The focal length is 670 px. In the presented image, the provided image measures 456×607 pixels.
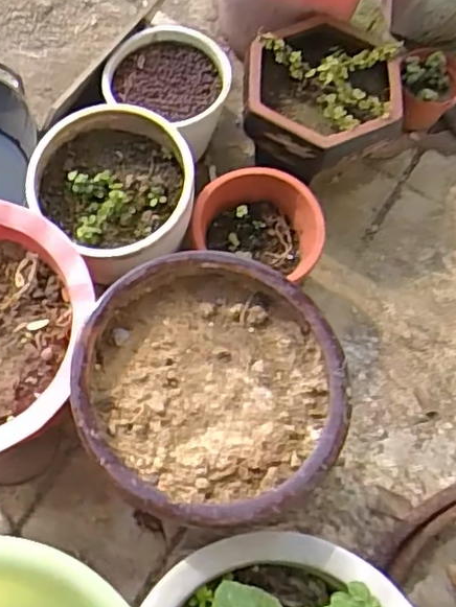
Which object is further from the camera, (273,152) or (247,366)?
(273,152)

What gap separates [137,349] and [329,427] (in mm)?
242

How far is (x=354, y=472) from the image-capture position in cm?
116.0

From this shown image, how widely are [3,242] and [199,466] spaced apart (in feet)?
1.42

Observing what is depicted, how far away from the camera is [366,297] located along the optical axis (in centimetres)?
127.3

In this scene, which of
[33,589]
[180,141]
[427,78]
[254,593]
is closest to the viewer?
[33,589]

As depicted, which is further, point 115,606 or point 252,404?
point 252,404

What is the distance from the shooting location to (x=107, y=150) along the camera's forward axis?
1.07 meters

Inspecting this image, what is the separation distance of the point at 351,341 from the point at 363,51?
515 mm

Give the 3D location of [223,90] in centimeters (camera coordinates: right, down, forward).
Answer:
(-0.8, -37.8, 117.5)

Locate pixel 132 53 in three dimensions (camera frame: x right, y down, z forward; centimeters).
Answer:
(-17.5, -45.9, 119.6)

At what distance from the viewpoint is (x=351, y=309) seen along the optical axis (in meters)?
1.26

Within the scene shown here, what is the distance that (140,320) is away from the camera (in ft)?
2.76

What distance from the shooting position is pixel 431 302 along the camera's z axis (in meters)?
1.29

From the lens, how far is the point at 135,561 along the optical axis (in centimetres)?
108.9

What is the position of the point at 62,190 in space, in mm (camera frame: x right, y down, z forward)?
(-262, -179, 1034)

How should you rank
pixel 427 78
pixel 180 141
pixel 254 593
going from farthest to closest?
pixel 427 78
pixel 180 141
pixel 254 593

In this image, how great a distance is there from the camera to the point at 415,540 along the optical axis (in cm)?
109.7

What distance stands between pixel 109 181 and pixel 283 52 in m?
0.41

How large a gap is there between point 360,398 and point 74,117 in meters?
0.67

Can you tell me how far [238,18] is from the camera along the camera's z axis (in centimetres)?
137.1

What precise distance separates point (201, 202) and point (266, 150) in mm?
200

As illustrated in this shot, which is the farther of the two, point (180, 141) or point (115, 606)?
point (180, 141)
